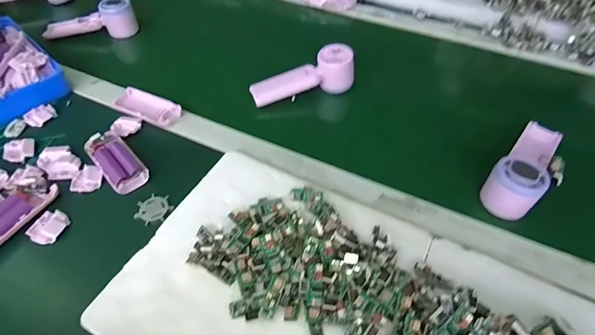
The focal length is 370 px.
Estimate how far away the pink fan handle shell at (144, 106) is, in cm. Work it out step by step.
Opposite edges: (119, 96), (179, 118)
Real size ≈ 9.3 cm
Size in the image = sqrt((179 - 119)^2 + (118 - 96)^2) = 64 px
Distance from the camera = focal length * real size / size in the image = 370 * 9.3 / 64 = 53.8 cm
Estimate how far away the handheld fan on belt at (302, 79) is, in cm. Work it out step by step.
Opposite edges: (250, 85), (354, 66)
Real size ≈ 16.5 cm
Size in the image = sqrt((354 - 250)^2 + (85 - 66)^2) = 106 px
Distance from the camera = focal length * real size / size in the image = 370 * 16.5 / 106 = 57.6 cm
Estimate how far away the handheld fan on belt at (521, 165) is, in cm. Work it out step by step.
Opposite edges: (557, 131), (491, 214)
Real size ≈ 12.9 cm
Size in the image = sqrt((557 - 491)^2 + (214 - 131)^2) = 106 px
Distance from the camera = focal length * real size / size in the image = 370 * 12.9 / 106 = 45.0 cm
